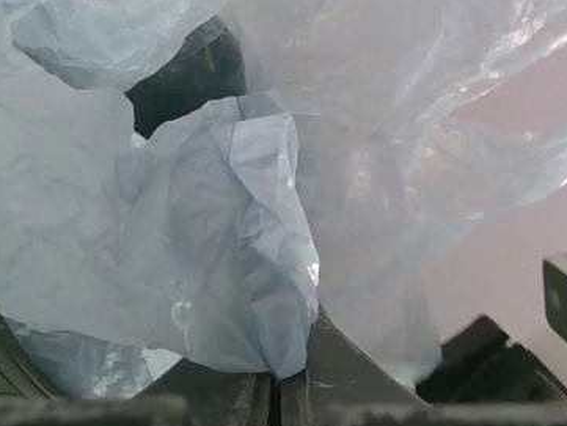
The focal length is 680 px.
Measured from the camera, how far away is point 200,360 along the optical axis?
94mm

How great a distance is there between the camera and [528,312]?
847 mm

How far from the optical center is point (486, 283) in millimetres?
873

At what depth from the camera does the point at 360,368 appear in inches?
3.53

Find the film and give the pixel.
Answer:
(135, 214)

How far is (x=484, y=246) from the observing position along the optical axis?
0.871 meters
